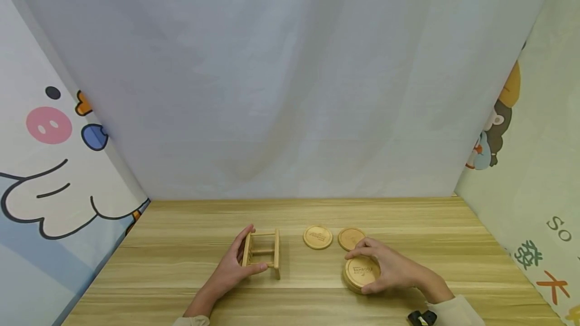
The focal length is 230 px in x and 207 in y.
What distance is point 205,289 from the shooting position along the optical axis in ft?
1.502

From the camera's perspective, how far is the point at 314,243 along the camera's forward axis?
1.982ft

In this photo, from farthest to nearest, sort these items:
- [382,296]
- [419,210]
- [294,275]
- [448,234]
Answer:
1. [419,210]
2. [448,234]
3. [294,275]
4. [382,296]

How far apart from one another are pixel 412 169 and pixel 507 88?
299 mm

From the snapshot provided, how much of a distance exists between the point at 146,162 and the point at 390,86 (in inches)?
28.61

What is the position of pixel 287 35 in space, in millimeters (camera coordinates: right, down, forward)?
(-13, -298, 485)

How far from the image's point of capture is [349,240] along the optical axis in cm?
60.4

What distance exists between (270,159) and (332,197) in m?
0.247

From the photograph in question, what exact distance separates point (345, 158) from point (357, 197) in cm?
16.6

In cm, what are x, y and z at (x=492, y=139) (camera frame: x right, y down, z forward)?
(50.9, -6.8, 59.1)

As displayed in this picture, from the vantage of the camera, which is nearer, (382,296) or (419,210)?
(382,296)

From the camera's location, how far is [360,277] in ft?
1.619

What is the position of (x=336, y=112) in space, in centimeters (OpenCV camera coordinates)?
(11.1, -14.7, 60.0)

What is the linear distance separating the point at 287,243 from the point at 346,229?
0.550 feet

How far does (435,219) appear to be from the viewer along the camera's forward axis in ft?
2.142

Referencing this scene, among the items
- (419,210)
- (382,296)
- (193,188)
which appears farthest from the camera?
(193,188)

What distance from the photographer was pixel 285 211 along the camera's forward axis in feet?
2.324

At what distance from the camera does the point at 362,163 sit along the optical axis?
0.687m

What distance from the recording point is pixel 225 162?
27.35 inches

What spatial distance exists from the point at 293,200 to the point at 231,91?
0.404m

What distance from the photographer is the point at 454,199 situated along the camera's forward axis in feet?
2.368

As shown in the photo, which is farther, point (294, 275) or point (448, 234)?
point (448, 234)
